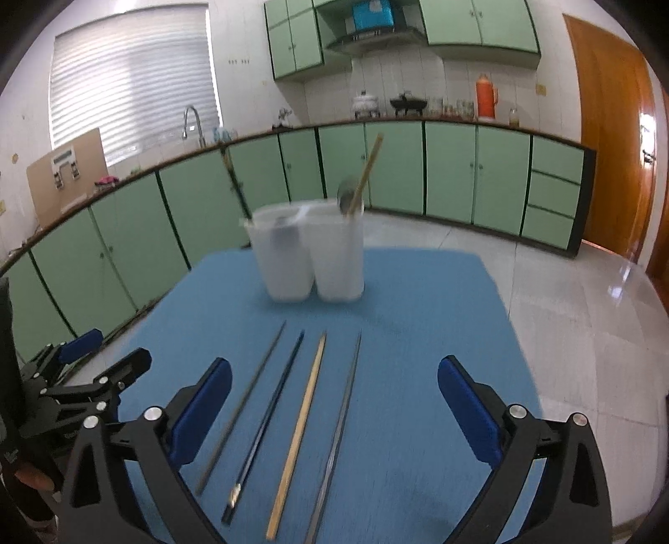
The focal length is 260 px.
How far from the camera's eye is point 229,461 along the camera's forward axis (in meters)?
0.181

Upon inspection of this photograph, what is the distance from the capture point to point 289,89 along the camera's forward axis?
211.4cm

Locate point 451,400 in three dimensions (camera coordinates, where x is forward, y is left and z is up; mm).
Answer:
(88, -47, -46)

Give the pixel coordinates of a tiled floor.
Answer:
(586, 335)

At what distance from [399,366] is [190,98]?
2295 mm

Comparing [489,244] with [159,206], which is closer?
[159,206]

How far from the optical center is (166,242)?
1248 mm

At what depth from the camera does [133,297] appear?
3.753 ft

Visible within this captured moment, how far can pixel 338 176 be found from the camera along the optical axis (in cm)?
207.8

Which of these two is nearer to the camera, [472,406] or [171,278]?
[472,406]

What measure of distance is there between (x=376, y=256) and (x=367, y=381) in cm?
25.7

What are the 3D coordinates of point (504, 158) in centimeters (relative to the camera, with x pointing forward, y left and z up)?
(119.7, -105.9, 78.6)

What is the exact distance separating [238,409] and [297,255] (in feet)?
0.653

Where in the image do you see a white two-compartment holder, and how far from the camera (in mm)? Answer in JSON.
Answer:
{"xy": [310, 251], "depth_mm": 325}

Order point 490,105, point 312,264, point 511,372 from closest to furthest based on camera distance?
1. point 511,372
2. point 312,264
3. point 490,105

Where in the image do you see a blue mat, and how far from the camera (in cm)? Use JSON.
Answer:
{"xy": [418, 314], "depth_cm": 32.0}

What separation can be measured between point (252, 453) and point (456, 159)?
5.887ft

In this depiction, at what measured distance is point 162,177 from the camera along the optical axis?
1103 mm

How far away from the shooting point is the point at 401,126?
1.503 meters

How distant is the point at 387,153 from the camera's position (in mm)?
1693
